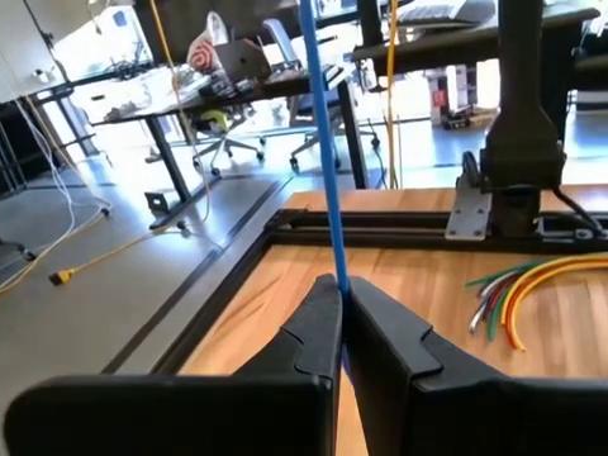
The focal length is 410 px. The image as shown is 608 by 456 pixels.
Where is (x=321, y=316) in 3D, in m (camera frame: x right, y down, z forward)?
(0.003, 0.017, 0.079)

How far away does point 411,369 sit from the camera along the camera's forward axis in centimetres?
6.1

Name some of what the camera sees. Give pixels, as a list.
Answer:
- cord (331, 190)

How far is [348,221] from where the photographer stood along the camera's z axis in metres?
0.622

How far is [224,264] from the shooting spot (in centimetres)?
213.0

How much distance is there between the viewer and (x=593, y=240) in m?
0.448

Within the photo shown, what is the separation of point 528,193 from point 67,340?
2.024 m

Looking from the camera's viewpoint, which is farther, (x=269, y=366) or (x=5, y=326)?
(x=5, y=326)

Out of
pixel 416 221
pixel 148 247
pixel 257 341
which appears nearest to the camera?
pixel 257 341

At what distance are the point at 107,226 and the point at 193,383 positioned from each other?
308.2 centimetres

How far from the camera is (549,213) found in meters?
0.496

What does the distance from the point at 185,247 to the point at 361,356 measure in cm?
238.0

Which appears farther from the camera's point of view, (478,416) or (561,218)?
(561,218)

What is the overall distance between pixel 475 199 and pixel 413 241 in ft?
0.303

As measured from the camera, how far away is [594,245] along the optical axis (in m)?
0.448

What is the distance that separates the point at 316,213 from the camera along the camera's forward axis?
2.090 feet

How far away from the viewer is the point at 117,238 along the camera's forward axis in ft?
8.616

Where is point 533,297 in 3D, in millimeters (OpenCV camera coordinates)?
(242, 73, 433)
